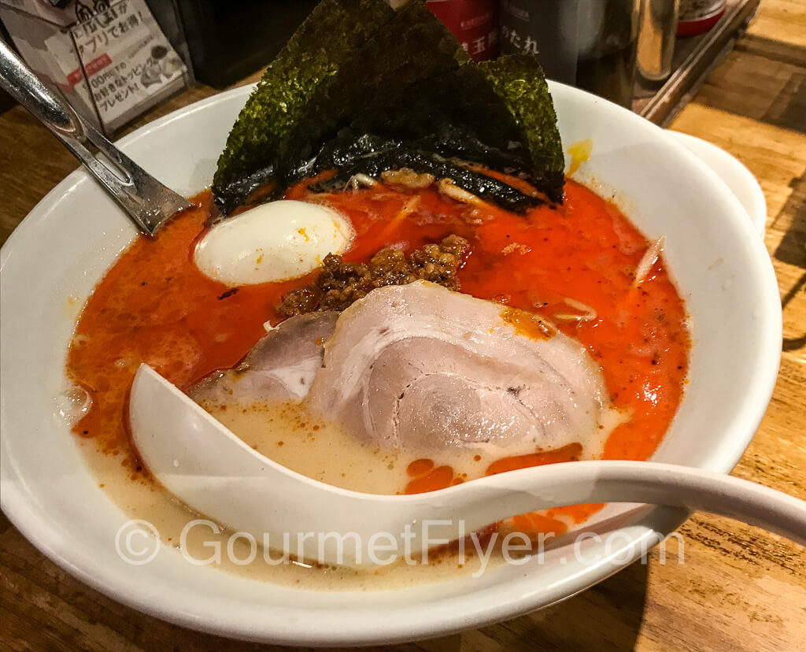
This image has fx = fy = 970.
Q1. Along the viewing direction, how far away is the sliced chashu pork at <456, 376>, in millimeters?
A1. 265 mm.

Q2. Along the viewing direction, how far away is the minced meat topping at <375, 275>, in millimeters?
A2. 296 mm.

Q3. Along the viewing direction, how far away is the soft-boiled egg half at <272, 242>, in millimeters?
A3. 309 mm.

